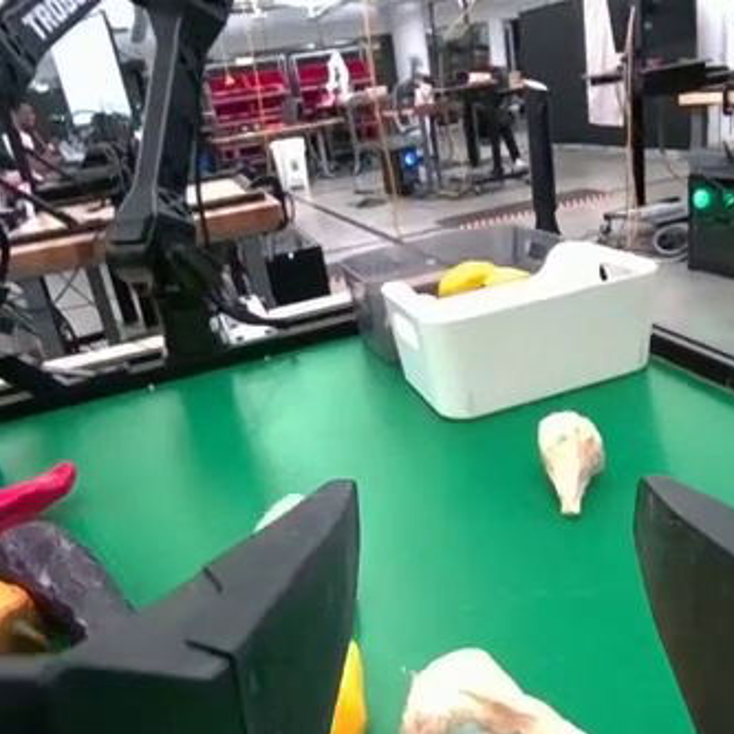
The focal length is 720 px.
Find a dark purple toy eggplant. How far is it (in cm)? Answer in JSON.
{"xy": [42, 560], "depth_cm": 36.5}
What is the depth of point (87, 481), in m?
0.539
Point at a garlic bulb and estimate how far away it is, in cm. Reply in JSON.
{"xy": [470, 713], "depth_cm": 25.0}
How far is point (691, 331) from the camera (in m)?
2.908
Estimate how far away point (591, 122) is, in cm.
486.6
